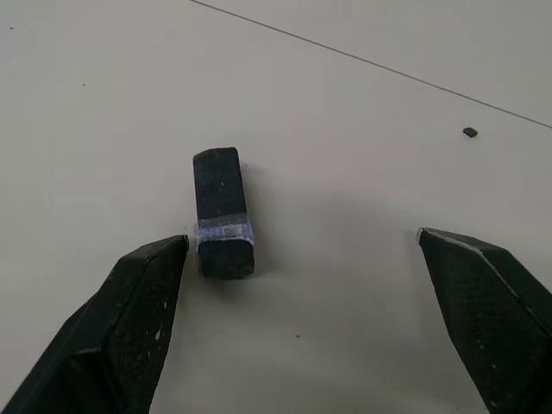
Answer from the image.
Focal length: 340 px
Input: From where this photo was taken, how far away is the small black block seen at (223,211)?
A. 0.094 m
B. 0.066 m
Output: A
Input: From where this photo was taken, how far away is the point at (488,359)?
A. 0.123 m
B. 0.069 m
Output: B
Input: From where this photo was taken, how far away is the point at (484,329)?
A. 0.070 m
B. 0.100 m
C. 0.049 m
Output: A
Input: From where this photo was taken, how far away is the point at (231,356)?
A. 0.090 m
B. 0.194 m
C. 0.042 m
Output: A
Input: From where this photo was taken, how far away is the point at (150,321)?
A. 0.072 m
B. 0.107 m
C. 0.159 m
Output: A
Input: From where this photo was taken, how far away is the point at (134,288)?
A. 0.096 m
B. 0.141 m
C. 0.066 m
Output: C
